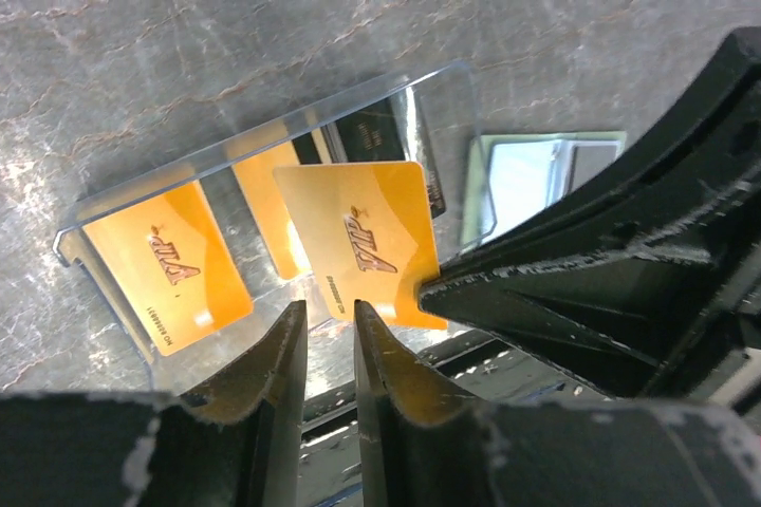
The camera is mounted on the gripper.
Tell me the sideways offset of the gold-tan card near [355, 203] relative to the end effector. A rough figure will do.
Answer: right: 1 cm
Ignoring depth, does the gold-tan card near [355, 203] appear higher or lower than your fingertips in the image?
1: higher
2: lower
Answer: 1: higher
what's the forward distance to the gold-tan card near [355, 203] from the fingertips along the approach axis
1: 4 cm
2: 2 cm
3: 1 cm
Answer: 1: 4 cm
